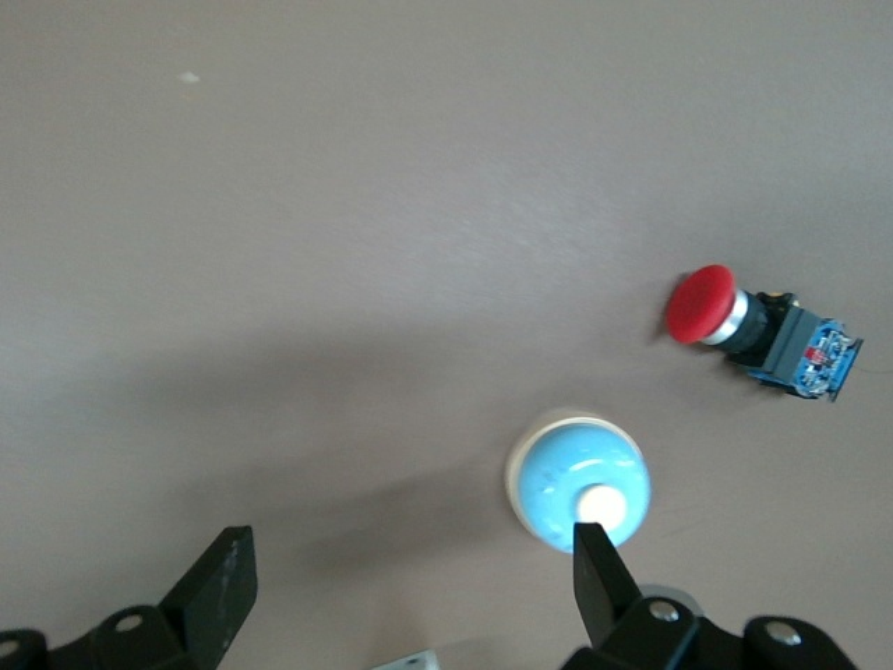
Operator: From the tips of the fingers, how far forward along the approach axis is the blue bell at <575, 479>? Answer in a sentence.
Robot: The blue bell at <575, 479> lies ahead of the gripper tips, along the gripper axis, by 64 millimetres.
